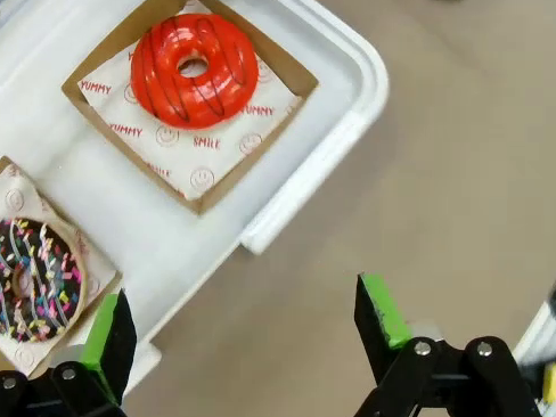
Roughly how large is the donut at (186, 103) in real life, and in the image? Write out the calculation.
True size ≈ 9.0 cm
Opposite edges: (131, 71), (258, 71)
Size in the image = 258 - 131 = 127 px
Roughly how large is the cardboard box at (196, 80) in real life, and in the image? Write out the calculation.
True size ≈ 13.3 cm
Opposite edges: (128, 157), (249, 22)
Size in the image = √((249 - 128)² + (157 - 22)²) = 181 px
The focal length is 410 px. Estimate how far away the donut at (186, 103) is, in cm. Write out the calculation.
Distance from the camera = focal length · true size / size in the image = 410 · 9.0 / 127 = 29.1 cm
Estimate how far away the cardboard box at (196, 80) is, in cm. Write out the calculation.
Distance from the camera = focal length · true size / size in the image = 410 · 13.3 / 181 = 30.1 cm
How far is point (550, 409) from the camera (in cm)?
40.0
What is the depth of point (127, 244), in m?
0.294
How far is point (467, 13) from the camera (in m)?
0.339
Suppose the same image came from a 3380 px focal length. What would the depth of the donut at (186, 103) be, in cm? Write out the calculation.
Distance from the camera = focal length · true size / size in the image = 3380 · 9.0 / 127 = 239.5 cm
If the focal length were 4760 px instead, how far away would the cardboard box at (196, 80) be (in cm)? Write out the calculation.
Distance from the camera = focal length · true size / size in the image = 4760 · 13.3 / 181 = 349.8 cm
